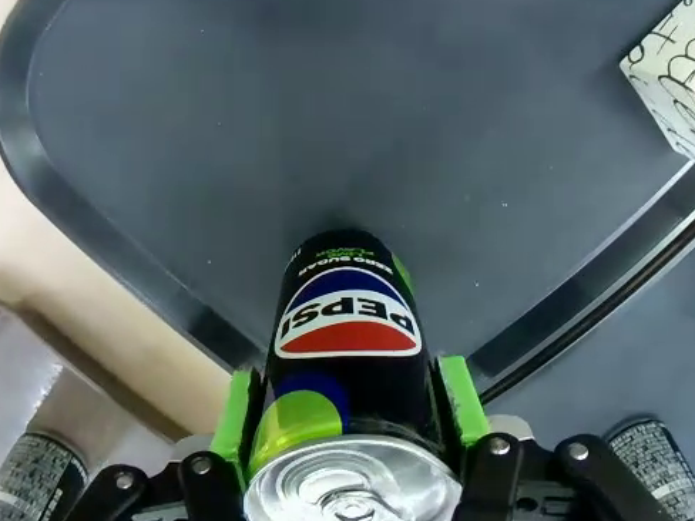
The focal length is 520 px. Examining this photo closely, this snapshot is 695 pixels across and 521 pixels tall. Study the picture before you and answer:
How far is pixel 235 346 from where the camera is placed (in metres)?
0.235

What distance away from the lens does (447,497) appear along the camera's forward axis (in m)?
0.108

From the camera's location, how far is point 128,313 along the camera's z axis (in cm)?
23.2

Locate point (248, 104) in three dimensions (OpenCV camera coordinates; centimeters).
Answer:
(-3.7, -5.9, 18.7)

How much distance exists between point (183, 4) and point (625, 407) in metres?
0.304

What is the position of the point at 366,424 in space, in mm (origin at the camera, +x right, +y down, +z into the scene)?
(4, 34, 104)

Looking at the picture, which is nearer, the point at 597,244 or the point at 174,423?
the point at 597,244

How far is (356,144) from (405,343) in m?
0.091

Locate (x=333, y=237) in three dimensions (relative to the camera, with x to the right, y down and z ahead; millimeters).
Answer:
(-5, -9, 198)

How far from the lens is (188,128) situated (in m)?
0.191

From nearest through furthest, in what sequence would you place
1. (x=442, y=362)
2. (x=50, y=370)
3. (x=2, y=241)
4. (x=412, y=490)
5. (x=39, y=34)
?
(x=412, y=490), (x=442, y=362), (x=39, y=34), (x=2, y=241), (x=50, y=370)

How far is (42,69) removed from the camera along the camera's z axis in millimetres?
176

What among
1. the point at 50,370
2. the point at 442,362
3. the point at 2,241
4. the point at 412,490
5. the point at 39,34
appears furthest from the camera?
the point at 50,370

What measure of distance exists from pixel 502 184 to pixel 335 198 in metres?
0.068

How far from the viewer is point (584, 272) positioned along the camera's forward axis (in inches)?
8.73

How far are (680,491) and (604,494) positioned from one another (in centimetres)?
19.9

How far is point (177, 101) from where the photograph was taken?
0.186 m

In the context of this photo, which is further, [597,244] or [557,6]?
[597,244]

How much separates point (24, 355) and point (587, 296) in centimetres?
29.5

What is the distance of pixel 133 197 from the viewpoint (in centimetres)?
20.4

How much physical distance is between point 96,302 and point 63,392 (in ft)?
0.234

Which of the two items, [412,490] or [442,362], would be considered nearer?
[412,490]

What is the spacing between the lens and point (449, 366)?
0.136 metres
